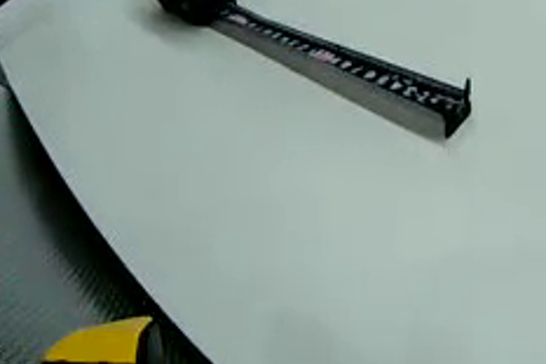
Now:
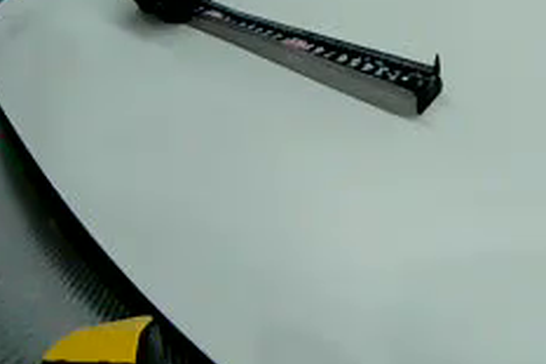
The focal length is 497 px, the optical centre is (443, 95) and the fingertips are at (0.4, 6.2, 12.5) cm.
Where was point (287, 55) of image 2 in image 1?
[312, 66]
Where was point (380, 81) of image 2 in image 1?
[408, 100]
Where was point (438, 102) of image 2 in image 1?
[466, 126]
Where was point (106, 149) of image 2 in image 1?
[124, 153]
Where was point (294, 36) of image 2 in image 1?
[320, 48]
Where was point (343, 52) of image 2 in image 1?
[371, 69]
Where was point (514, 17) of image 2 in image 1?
[542, 37]
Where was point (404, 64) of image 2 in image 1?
[433, 85]
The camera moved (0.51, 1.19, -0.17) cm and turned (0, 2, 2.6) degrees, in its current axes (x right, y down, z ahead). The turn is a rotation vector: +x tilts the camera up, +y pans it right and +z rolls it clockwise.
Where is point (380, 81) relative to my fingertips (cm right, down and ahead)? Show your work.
Match in image 1: (408, 100)
Lens distortion: small
With the camera's turn undone = (408, 100) rotated by (0, -2, -2.6) degrees = (391, 102)
Disparity in y = 102 - 81 = 21 px
Pixels from centre = 102 - 95 = 7 px
Depth = (focal length * move down - pixels from centre * move ahead) / disparity = (497 * 1.19 - 7 * (-0.17)) / 21 = (591.43 - (-1.19)) / 21 = 592.62 / 21 = 28.2 cm
Right of the camera = (x - centre x) * depth / focal length = (380 - 443) * 28.2 / 497 = -3.6 cm
Down from the camera = (y - centre y) * depth / focal length = (81 - 95) * 28.2 / 497 = -0.8 cm
From the fingertips = (right, down, depth) - fingertips = (-3.6, -0.8, 28.2) - (0.4, 6.2, 12.5) = (-4.0, -7.0, 15.7) cm
Between the fingers? no
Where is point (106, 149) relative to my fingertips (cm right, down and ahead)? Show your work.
Match in image 1: (124, 153)
Lens distortion: too large to triangulate
Depth by eye ≈ 27.0 cm
Right of the camera ≈ -22.1 cm
Down from the camera ≈ 3.5 cm
From the fingertips = (right, down, depth) - fingertips = (-22.1, 3.5, 27.0) - (0.4, 6.2, 12.5) = (-22.5, -2.7, 14.5) cm
Between the fingers? no
